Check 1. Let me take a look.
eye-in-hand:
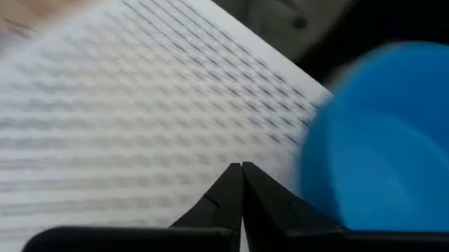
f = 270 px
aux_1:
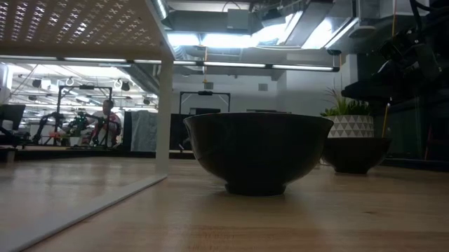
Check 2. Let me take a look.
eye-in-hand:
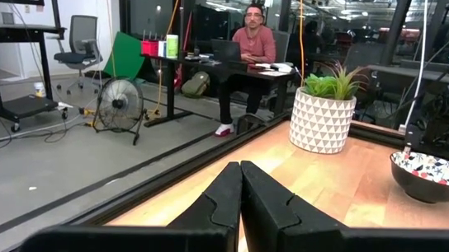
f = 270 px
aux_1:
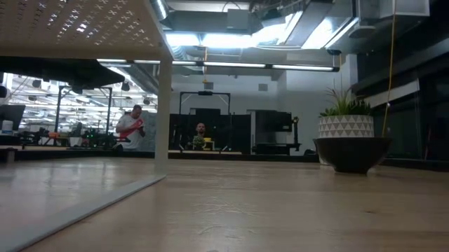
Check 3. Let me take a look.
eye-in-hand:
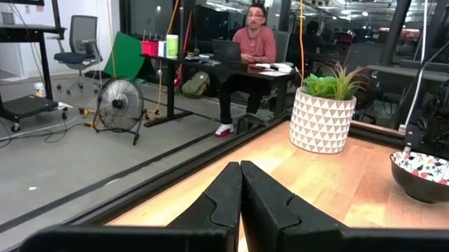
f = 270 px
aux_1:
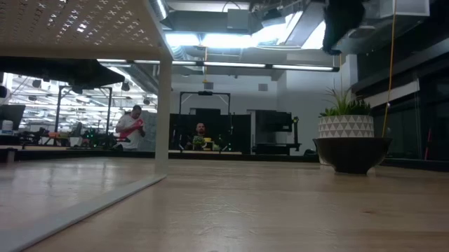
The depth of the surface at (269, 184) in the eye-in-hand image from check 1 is 0.082 metres.
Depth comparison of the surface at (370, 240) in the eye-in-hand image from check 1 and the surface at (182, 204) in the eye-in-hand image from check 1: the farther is the surface at (182, 204) in the eye-in-hand image from check 1.
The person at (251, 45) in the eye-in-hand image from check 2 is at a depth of 2.330 metres.
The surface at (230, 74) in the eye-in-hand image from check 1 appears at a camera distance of 0.182 metres.
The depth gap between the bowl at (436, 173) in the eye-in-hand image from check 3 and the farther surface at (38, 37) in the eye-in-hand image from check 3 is 1.954 metres.
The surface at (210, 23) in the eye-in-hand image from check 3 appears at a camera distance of 3.601 metres.
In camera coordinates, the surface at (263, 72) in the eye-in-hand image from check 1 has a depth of 0.188 metres.
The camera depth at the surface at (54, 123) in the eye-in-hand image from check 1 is 0.144 metres.
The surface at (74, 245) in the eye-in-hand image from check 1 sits 0.034 metres from the camera.
